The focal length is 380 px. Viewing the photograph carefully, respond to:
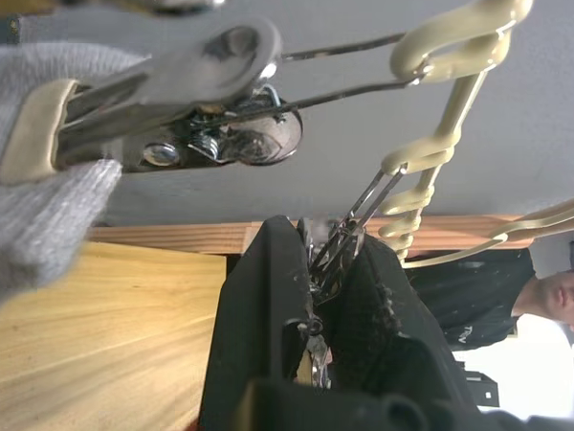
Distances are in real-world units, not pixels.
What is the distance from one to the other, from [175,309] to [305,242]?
1.287 feet

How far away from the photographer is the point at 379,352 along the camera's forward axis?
0.064 metres

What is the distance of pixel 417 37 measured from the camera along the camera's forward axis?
74mm

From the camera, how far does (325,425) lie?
45 mm

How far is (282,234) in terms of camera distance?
3.22 inches

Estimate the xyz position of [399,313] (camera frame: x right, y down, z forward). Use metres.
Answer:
(0.019, 0.017, 0.065)

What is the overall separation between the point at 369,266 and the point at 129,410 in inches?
13.64

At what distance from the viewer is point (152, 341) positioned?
0.384 meters

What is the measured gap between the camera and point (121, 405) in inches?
12.92

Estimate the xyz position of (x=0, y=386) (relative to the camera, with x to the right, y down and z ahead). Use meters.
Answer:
(-0.188, 0.112, 0.243)

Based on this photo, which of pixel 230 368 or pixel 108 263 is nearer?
pixel 230 368

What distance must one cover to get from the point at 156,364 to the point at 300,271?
1.203ft

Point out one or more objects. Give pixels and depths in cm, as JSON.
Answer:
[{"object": "clip", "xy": [332, 256], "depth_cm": 8.2}]

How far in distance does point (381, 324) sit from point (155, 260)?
0.408 metres

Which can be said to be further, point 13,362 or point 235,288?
point 13,362

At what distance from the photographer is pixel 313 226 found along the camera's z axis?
0.292ft

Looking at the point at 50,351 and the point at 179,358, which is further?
the point at 179,358

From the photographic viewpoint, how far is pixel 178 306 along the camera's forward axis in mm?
446
